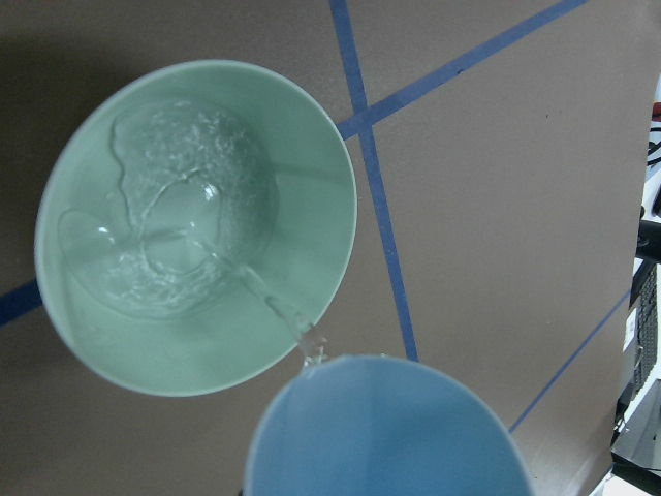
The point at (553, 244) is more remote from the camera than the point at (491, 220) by 8 centimeters.
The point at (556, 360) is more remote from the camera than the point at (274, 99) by 36 centimeters.
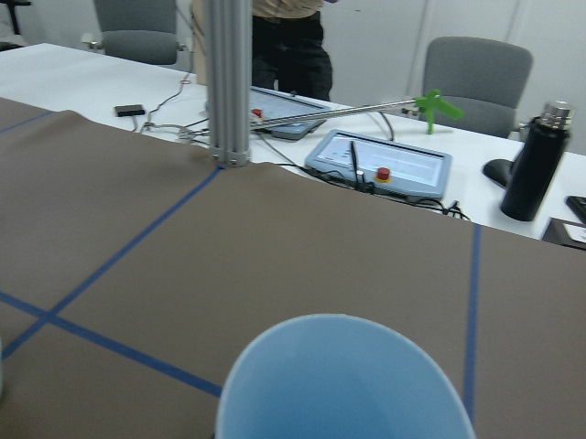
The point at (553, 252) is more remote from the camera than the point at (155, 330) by 17 centimeters.
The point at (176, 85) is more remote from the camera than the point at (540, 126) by 60 centimeters.
